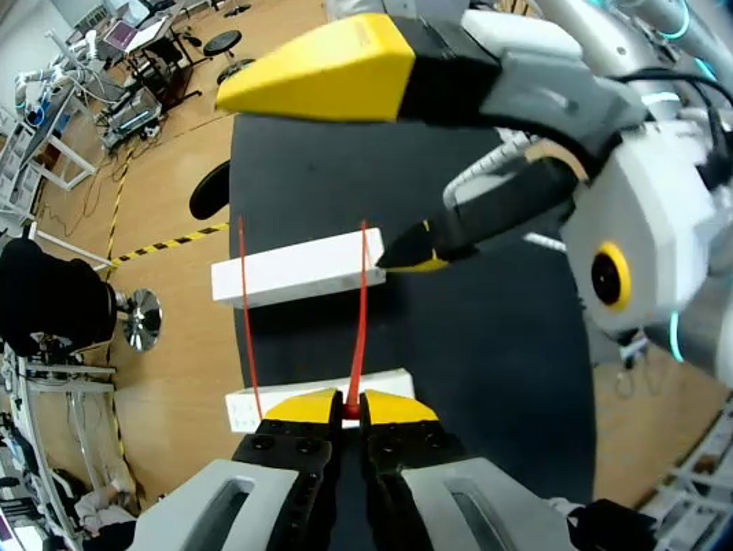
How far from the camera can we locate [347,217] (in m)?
0.558

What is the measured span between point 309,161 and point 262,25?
2.803 meters

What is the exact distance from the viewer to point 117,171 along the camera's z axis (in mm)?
1644

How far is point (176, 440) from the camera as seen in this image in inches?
45.85

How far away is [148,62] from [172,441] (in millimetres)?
2972

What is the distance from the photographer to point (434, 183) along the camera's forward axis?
0.567 metres

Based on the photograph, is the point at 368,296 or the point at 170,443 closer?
the point at 368,296

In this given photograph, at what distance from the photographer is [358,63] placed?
58 mm

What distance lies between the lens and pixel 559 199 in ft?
0.373

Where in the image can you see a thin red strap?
[363,304]

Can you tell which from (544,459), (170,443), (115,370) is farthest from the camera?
(115,370)

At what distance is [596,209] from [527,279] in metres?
0.478

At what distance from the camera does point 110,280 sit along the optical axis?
55.80 inches

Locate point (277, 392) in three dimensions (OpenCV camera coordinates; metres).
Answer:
(-0.128, 0.172, 0.388)

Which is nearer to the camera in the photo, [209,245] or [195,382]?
[195,382]

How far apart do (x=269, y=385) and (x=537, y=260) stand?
57.3 centimetres

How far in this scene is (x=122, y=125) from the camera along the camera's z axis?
1.534m

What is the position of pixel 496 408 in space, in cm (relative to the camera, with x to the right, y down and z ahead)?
(23.9, 24.5, 45.7)
